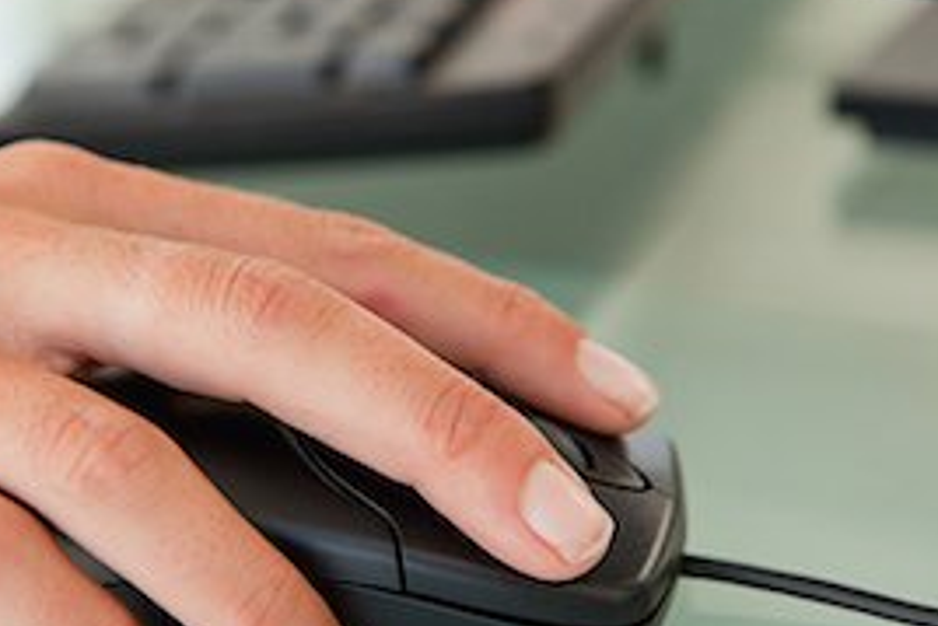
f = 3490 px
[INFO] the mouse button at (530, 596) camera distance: 60 centimetres
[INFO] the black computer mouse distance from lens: 60 centimetres
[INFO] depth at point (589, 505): 61 centimetres
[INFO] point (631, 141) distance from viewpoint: 87 centimetres
